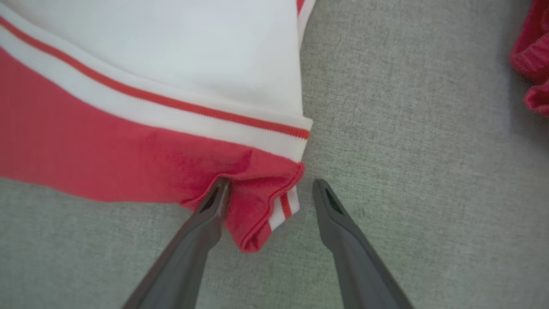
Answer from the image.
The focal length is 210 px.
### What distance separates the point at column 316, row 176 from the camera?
The point at column 316, row 176 sits about 10.1 centimetres away.

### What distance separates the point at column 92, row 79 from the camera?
The point at column 92, row 79 sits about 9.4 centimetres away.

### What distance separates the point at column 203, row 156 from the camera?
The point at column 203, row 156 sits about 9.4 centimetres away.

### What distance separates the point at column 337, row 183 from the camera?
The point at column 337, row 183 sits about 10.2 centimetres away.

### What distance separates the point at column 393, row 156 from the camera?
The point at column 393, row 156 sits about 10.3 centimetres away.

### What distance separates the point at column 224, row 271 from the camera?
The point at column 224, row 271 sits about 10.3 centimetres away.

